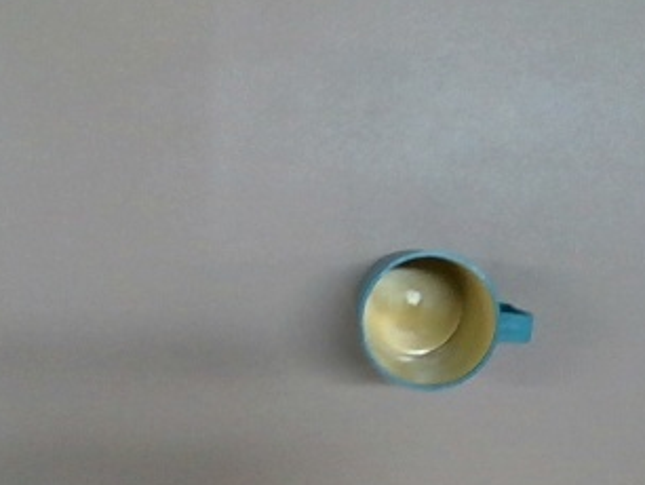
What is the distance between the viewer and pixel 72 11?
559mm

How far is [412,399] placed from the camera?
1.853 ft

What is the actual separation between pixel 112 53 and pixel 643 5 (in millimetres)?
351

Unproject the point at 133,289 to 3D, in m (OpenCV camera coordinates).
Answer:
(-0.130, 0.034, 0.565)

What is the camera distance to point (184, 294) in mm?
564

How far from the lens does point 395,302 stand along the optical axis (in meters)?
0.561

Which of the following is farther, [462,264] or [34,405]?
[34,405]

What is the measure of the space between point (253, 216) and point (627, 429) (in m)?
0.301

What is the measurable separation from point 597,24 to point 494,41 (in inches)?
2.69

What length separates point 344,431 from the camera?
566mm

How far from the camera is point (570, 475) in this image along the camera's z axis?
1.852ft

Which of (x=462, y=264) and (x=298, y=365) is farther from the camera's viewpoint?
(x=298, y=365)

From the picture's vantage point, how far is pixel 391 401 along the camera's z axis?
565 millimetres

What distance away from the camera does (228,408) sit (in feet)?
1.859

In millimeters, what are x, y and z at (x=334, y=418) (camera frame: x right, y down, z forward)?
(8, 124, 566)

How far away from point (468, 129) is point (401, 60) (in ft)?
0.210

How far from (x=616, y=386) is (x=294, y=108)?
0.294m

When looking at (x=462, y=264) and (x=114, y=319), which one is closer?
(x=462, y=264)

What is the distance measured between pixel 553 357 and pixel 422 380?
0.098 metres

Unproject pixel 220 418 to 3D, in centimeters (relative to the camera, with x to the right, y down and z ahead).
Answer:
(-7.2, 12.5, 56.7)

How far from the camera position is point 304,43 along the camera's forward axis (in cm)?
55.7
